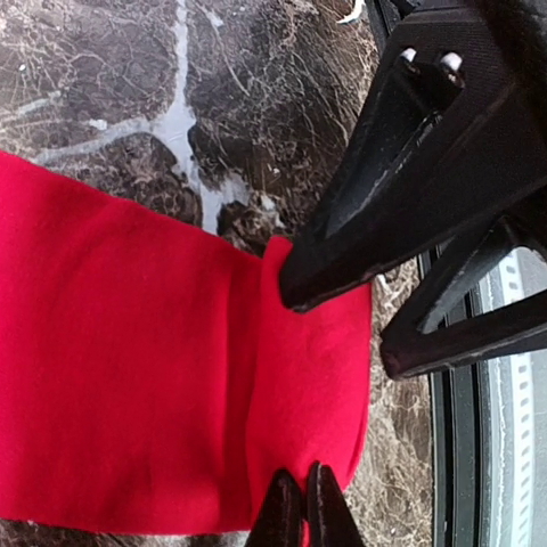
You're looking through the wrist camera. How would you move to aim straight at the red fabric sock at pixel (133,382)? 3.9 centimeters to the left, 2.8 centimeters up
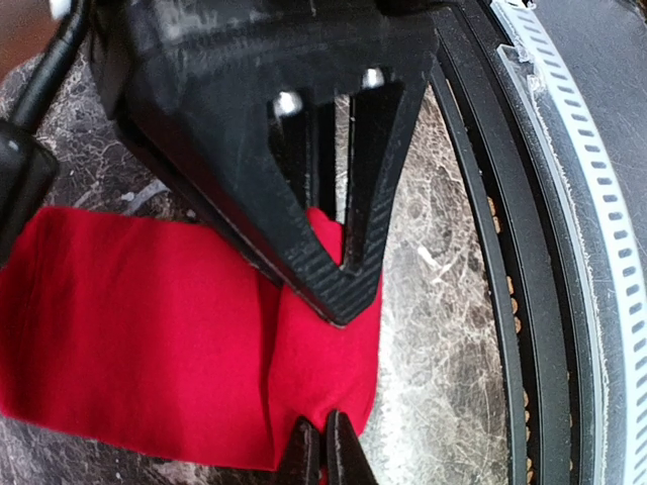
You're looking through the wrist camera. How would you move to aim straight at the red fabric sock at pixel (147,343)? 5.6 centimeters to the left, 1.4 centimeters up
